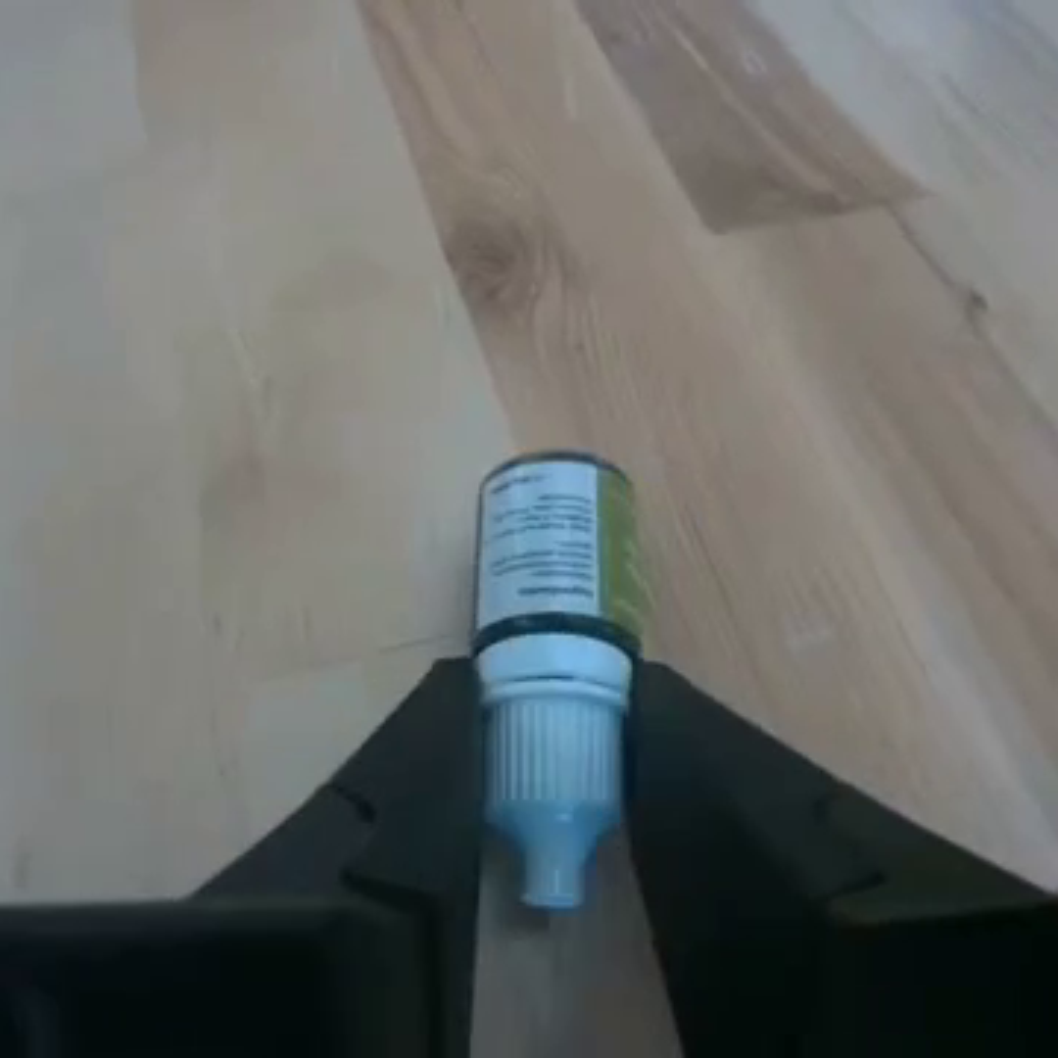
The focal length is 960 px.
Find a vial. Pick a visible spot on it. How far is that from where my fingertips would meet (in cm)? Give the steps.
Where the fingertips would meet: at (551, 697), depth ≈ 10.9 cm
Vial: at (556, 527), depth ≈ 10.5 cm
Ahead = object depth − fingertip depth = 10.5 − 10.9 = -0.4 cm
Right of the fingertips ≈ 0.0 cm
Down from the fingertips ≈ -1.9 cm
Distance = √(ahead² + right² + down²) = √((-0.4)² + 0.0² + (-1.9)²) = 1.9 cm
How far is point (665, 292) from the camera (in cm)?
14.6
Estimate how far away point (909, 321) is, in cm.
14.4
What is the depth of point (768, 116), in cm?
16.9
